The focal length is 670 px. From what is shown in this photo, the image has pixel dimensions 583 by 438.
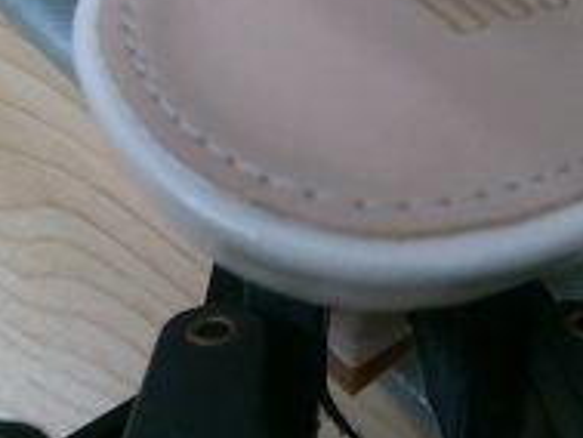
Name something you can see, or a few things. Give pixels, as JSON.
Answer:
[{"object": "beige insole", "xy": [451, 66]}]

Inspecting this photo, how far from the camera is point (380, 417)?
0.125 metres

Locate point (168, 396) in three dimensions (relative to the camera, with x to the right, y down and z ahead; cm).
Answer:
(-1.1, 1.6, 6.2)

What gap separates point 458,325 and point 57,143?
4.24 inches

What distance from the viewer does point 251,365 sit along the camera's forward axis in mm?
66

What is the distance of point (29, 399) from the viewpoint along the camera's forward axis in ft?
0.427

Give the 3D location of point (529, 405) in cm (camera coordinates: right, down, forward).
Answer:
(2.6, 2.0, 7.4)

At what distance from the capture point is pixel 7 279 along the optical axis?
0.458 ft

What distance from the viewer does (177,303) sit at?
0.135 meters

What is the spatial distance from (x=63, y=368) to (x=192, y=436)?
0.274 ft

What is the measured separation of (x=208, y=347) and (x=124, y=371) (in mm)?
68

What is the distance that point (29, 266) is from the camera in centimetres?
14.0

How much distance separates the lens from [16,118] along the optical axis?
154 mm

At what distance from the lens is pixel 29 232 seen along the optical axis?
143 mm
